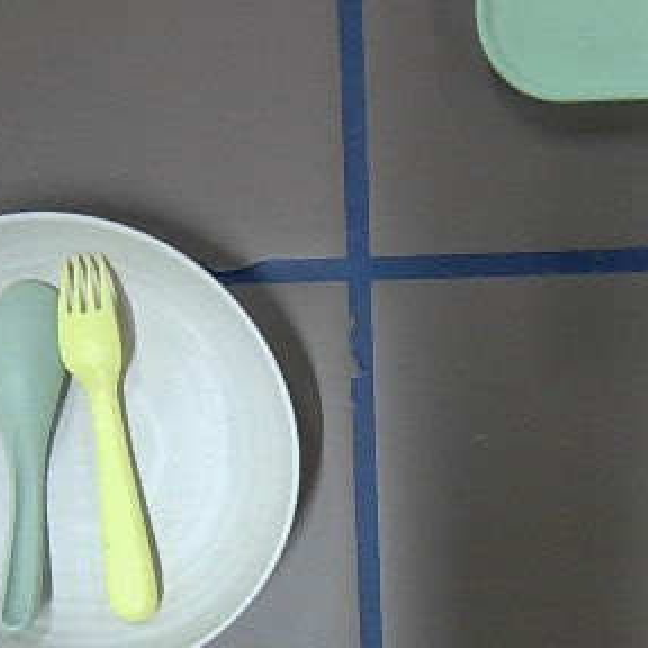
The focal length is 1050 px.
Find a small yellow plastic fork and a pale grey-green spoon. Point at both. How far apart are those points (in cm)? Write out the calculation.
Small yellow plastic fork: pixel (91, 345), depth ≈ 43.8 cm
Pale grey-green spoon: pixel (25, 372), depth ≈ 44.4 cm
Offset in the image plane ≈ 3.1 cm
Depth offset = 44.4 - 43.8 = 0.6 cm
Straight-line distance = √(offset in the image plane² + depth offset²) = √(3.1² + 0.6²) = 3.2 cm
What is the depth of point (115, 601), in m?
0.46
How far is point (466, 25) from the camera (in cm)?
42.8
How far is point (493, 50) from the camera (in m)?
0.42
